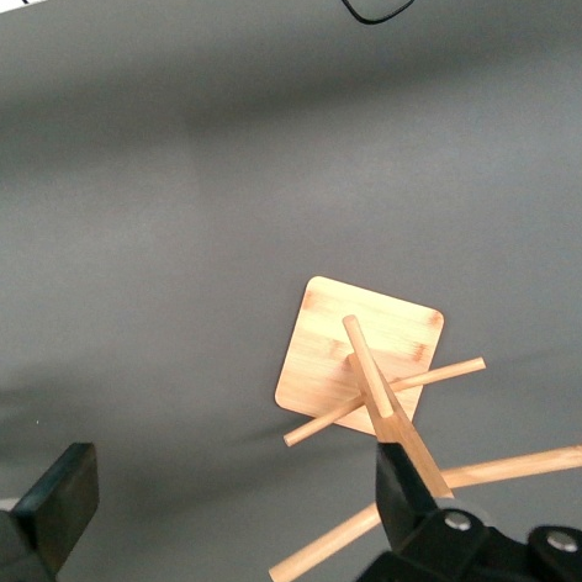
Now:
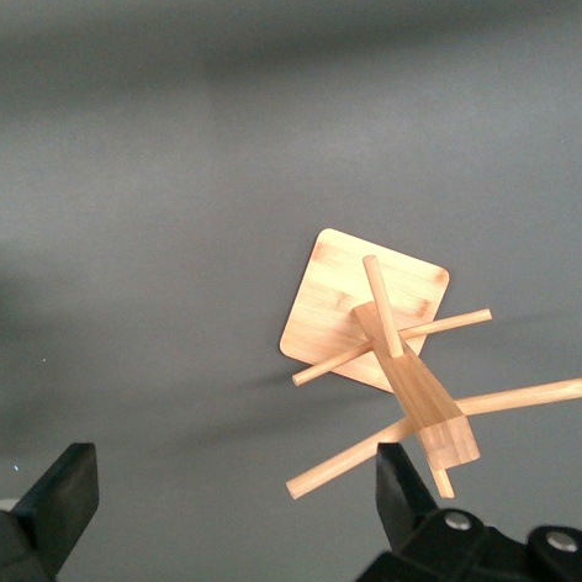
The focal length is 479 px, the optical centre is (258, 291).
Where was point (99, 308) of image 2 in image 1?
[90, 367]
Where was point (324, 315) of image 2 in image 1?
[319, 363]
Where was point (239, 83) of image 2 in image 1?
[221, 137]
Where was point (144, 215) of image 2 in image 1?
[132, 271]
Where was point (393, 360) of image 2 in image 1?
[383, 421]
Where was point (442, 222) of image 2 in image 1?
[432, 264]
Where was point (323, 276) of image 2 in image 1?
[315, 325]
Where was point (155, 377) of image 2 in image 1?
[150, 435]
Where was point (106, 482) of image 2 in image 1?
[104, 547]
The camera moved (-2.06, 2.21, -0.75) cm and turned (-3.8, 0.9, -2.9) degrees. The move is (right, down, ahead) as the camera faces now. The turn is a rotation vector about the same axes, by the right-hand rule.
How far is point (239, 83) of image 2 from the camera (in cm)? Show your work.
Match in image 1: (221, 137)
Lens distortion: small
Without the rotation = (221, 137) rotated by (3.8, -0.9, 2.9) degrees = (221, 99)
Parallax in x = 221 - 239 = -18 px
Pixels from centre = 221 - 258 = -37 px
Depth = (focal length * move right - pixels from centre * move ahead) / parallax = (479 * (-2.06) - (-37) * (-0.75)) / (-18) = (-986.74 - 27.75) / (-18) = -1014.49 / (-18) = 56.4 cm
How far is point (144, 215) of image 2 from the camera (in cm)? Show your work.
Match in image 1: (132, 271)
Lens distortion: small
Without the rotation = (132, 271) rotated by (3.8, -0.9, 2.9) degrees = (125, 232)
Parallax in x = 125 - 144 = -19 px
Pixels from centre = 125 - 258 = -133 px
Depth = (focal length * move right - pixels from centre * move ahead) / parallax = (479 * (-2.06) - (-133) * (-0.75)) / (-19) = (-986.74 - 99.75) / (-19) = -1086.49 / (-19) = 57.2 cm
